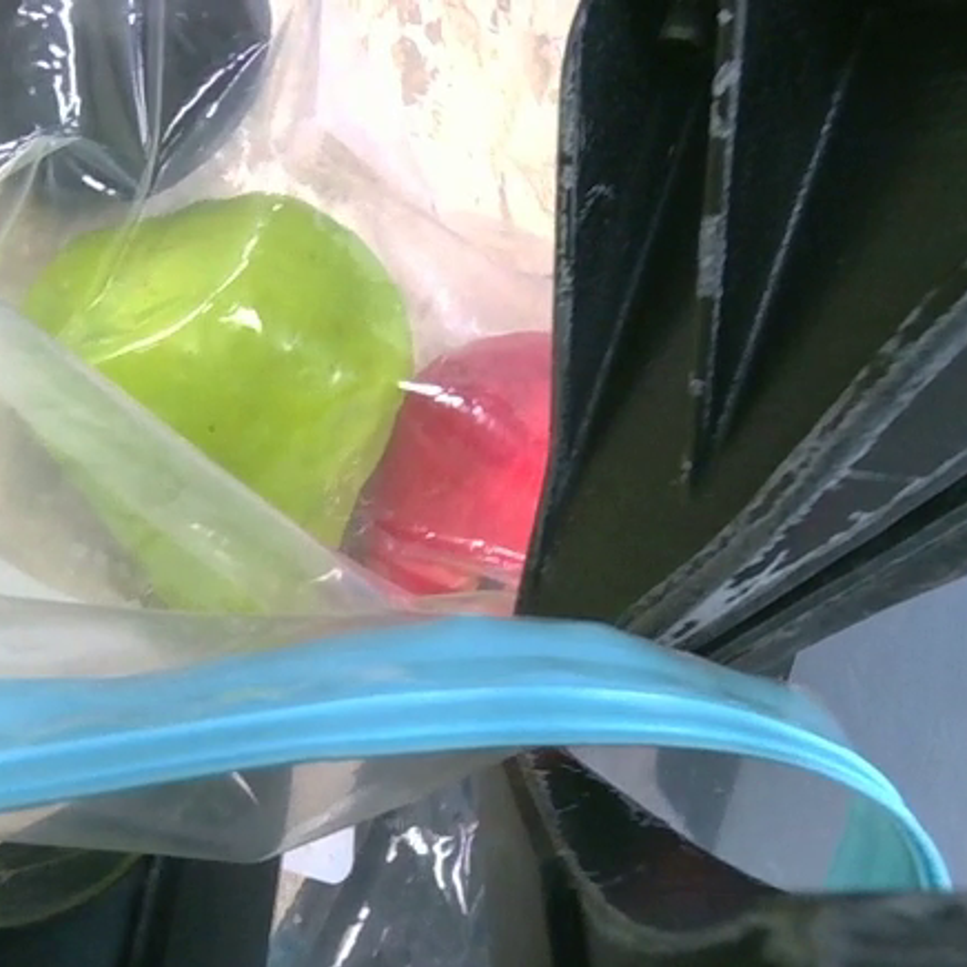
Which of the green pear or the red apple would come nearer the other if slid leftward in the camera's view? the red apple
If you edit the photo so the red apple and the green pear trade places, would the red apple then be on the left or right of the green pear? left
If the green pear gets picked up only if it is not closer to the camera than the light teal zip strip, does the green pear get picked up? yes
